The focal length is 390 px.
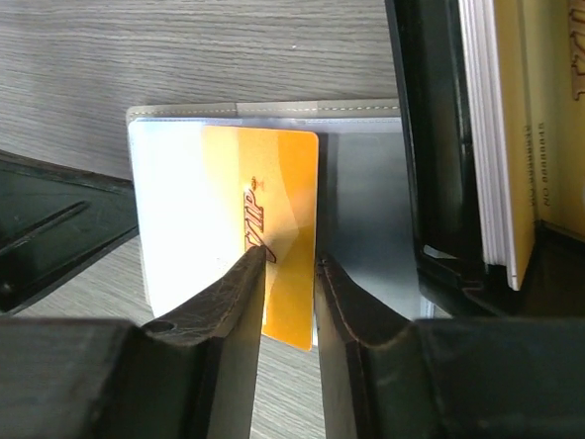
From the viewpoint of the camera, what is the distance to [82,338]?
3.4cm

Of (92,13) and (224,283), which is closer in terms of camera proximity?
(224,283)

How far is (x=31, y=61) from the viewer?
0.735 ft

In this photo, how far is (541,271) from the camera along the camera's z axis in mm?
85

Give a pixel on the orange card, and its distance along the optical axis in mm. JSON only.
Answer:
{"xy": [274, 204], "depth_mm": 146}

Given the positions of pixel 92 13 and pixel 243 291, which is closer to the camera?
pixel 243 291

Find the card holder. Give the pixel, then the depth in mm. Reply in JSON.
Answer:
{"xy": [274, 108], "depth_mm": 158}

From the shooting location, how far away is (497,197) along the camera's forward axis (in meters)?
0.075

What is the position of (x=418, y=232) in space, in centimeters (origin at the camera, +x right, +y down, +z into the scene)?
(3.4, 0.4, 10.6)

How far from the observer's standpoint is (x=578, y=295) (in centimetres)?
7.7

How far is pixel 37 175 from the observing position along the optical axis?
0.153m

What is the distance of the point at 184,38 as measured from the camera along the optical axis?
17.0 cm

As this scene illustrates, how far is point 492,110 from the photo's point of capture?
0.071 meters

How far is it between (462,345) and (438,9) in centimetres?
7.5

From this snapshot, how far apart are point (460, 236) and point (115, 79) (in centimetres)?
18.3

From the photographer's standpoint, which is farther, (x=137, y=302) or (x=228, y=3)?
(x=137, y=302)

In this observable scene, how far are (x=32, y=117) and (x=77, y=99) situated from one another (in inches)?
1.89

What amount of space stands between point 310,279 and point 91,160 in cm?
15.2

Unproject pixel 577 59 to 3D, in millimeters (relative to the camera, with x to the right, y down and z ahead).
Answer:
(64, -36, 86)
